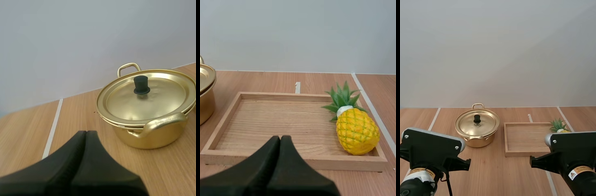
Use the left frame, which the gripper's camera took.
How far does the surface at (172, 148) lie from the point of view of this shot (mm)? Maybe 247 mm.
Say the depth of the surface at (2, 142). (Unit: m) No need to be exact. Roughly 0.40 m.
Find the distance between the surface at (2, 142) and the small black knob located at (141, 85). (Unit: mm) 365 mm
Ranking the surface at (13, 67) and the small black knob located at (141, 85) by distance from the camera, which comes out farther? I'd go with the surface at (13, 67).
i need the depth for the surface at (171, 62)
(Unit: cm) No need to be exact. It's about 46 cm away.
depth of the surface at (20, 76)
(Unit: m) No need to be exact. Roughly 0.46 m.
